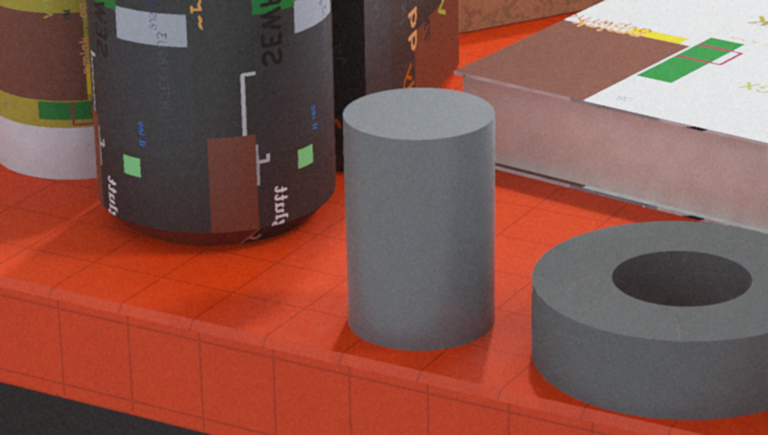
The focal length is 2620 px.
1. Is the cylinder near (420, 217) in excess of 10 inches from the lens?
yes
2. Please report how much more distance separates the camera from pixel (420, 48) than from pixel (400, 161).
6.3 inches
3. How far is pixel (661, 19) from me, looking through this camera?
29.7 inches
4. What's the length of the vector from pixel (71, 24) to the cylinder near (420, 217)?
5.7 inches
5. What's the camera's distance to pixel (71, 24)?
27.5 inches
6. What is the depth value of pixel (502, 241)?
26.4 inches
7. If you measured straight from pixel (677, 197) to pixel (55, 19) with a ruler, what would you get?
6.8 inches
